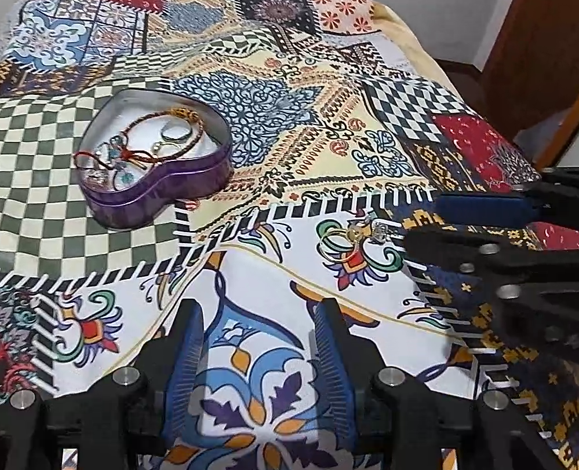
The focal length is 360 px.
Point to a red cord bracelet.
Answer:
[138, 142]

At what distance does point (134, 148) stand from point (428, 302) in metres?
0.195

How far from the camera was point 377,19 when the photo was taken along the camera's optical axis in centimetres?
60.9

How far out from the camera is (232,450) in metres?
0.106

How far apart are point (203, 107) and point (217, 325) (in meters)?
0.151

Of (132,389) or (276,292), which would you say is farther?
(276,292)

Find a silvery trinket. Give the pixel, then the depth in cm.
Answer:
(382, 230), 19.6 cm

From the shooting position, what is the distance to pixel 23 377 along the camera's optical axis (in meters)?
0.123

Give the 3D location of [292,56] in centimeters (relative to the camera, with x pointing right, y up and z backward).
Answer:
(0.6, 18.3, -33.5)

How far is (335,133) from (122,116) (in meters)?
0.153

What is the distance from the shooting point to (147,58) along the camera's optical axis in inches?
14.78

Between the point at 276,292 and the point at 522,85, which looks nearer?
the point at 276,292

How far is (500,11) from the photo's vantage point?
152.3 cm

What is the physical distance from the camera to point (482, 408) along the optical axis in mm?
67

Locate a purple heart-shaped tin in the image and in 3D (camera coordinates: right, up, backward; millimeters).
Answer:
[159,162], at (-78, 44, -201)

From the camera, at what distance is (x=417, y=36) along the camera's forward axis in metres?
1.636

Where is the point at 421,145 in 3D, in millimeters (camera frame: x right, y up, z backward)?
(118, 78, -294)

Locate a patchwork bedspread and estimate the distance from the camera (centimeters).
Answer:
[294, 148], 22.5 centimeters

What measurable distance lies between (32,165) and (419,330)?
0.265 m

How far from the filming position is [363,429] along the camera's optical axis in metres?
0.069

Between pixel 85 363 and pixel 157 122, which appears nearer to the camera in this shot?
pixel 85 363
